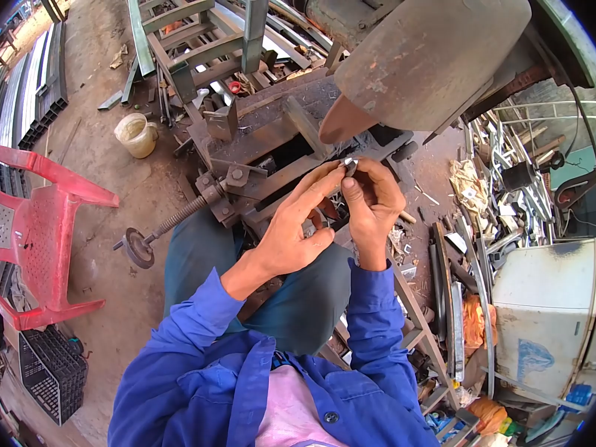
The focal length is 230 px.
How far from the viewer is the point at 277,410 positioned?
0.624ft

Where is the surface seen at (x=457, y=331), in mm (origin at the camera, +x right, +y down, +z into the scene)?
(751, 497, 785)

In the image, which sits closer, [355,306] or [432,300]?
[355,306]

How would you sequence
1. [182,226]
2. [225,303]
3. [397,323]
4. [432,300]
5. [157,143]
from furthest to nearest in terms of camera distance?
[432,300] > [157,143] > [182,226] > [397,323] > [225,303]

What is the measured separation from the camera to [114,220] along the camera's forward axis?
0.72 metres

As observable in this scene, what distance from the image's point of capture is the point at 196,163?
2.679 ft

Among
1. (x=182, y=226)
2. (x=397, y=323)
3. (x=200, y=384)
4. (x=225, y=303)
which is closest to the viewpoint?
(x=200, y=384)

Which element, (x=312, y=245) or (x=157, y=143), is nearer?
(x=312, y=245)

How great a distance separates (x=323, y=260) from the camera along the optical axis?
0.50 metres

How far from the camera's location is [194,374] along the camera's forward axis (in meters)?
0.21

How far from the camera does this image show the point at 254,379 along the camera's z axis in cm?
22.3

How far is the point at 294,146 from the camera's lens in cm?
64.4

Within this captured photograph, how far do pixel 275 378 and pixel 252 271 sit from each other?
0.15m

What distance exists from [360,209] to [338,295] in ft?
0.96

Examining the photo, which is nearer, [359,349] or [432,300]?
[359,349]

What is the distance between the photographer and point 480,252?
77.8 centimetres

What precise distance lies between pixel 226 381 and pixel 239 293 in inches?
4.88

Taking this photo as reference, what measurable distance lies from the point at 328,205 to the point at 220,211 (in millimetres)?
240

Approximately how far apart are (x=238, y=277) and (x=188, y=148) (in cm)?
73.3

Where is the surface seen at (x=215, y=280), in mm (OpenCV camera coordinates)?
(-122, 85, 317)

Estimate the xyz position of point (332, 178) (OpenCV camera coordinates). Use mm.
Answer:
(40, -52, 260)

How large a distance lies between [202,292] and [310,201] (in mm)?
215

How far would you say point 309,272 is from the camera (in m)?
0.51
